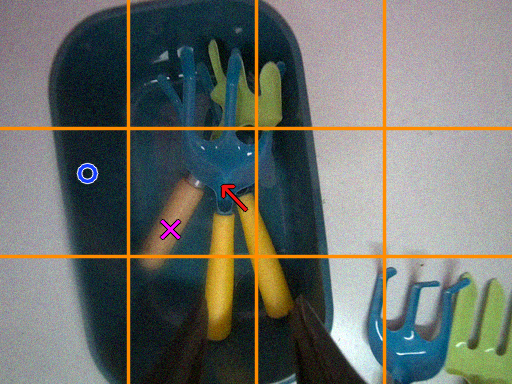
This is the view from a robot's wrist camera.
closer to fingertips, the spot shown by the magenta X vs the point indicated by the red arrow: the point indicated by the red arrow
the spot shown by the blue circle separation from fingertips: 142 mm
